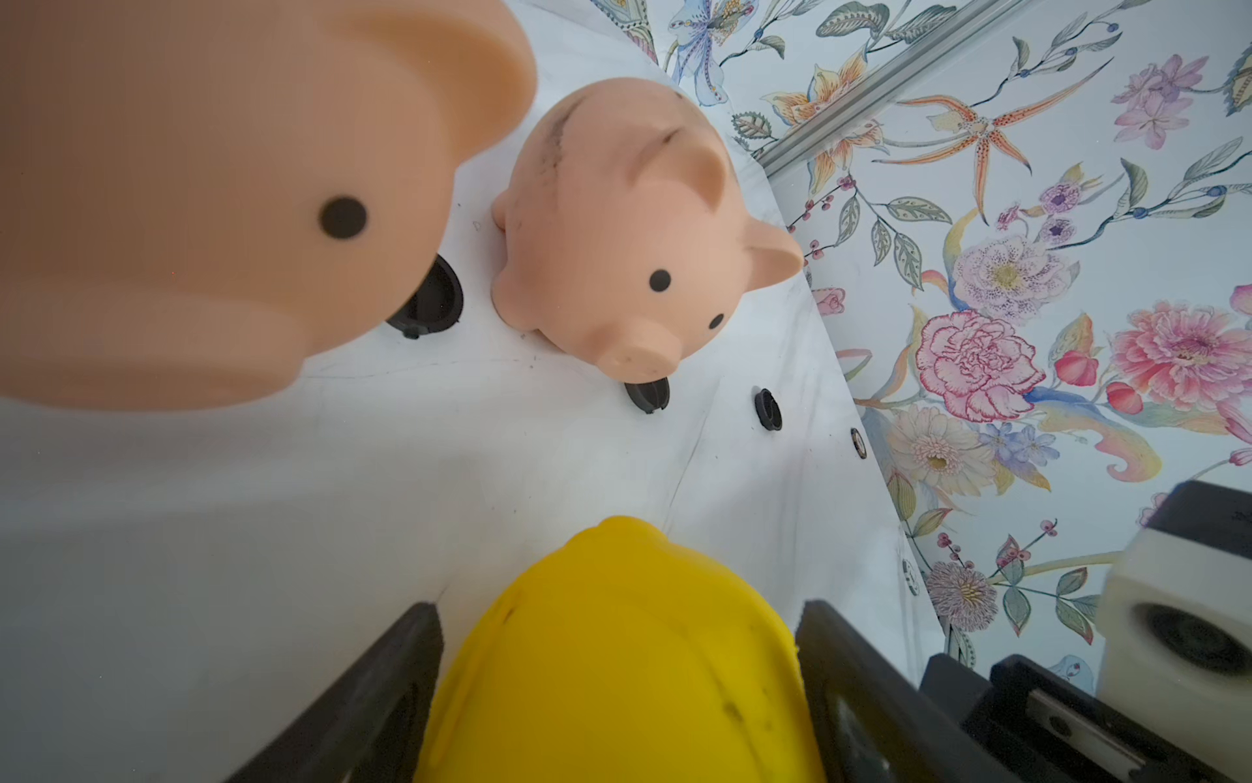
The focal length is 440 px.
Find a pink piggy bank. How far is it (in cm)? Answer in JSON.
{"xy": [641, 248], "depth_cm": 14.5}
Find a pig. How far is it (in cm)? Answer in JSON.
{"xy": [237, 145], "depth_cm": 5.6}
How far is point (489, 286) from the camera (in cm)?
19.5
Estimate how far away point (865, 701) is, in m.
0.07
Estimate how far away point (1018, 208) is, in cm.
59.1
